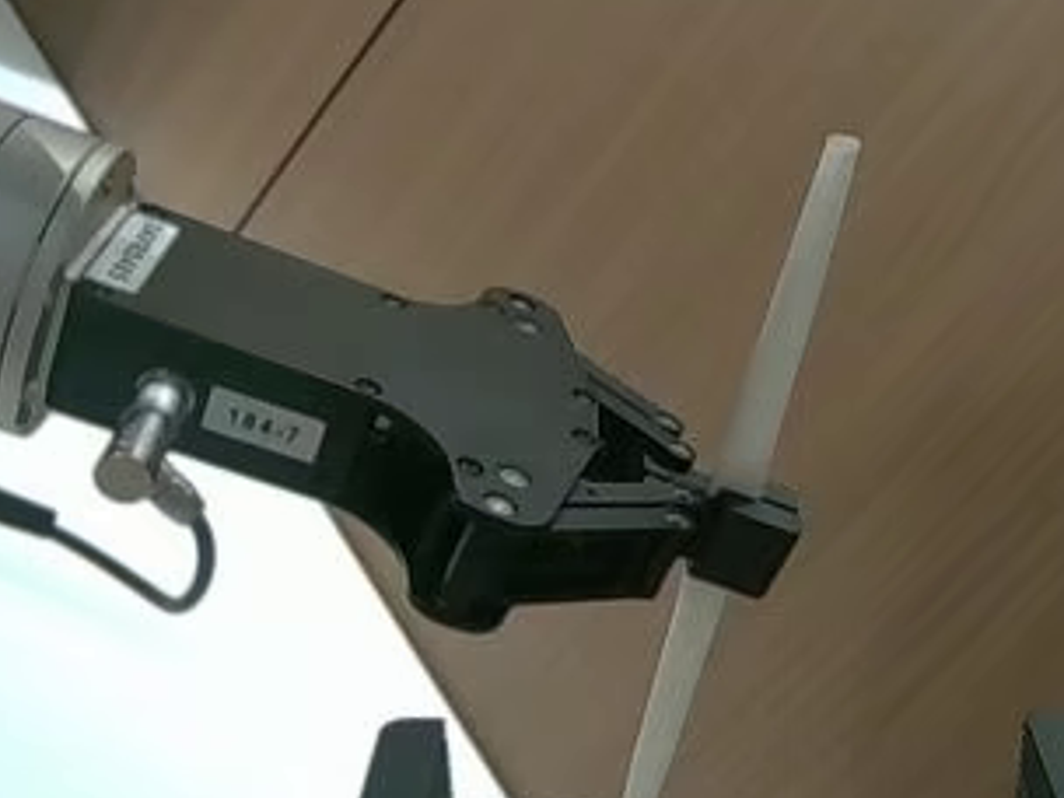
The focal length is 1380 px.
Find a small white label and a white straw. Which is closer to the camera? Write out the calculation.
Small white label: at (236, 418), depth: about 24.4 cm
White straw: at (764, 400), depth: about 26.9 cm
Depths: 24.4 < 26.9
Answer: small white label
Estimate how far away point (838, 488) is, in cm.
53.2
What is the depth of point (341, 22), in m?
0.742
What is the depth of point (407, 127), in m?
0.702
